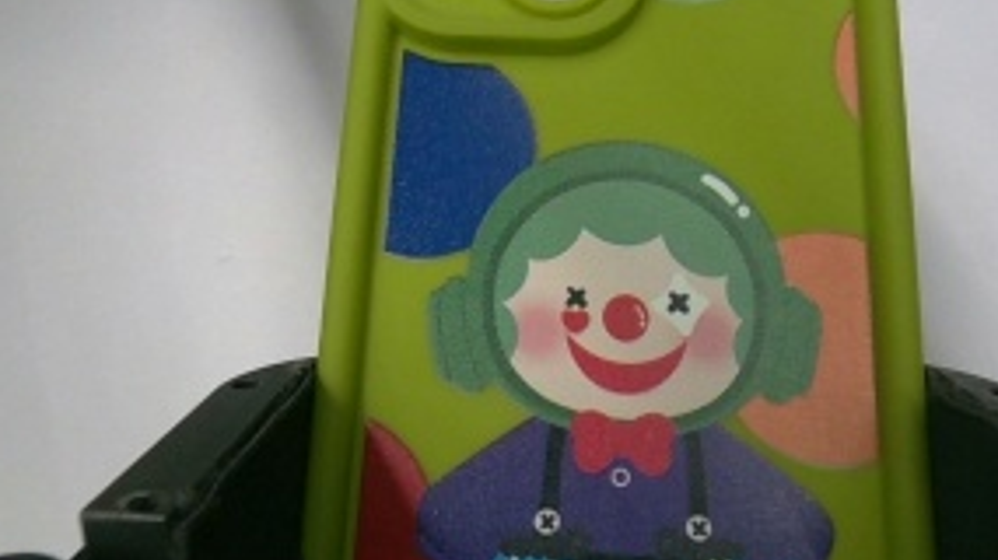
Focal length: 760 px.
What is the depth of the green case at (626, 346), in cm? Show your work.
Real size ≈ 6.6 cm
Endpoints: (323, 346), (919, 346)
Size in pixels = 919 - 323 = 596 px
Distance = focal length · real size / size in pixels = 760 · 6.6 / 596 = 8.4 cm
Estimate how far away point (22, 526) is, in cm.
17.1
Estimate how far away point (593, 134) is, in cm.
9.1
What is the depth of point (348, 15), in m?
0.22
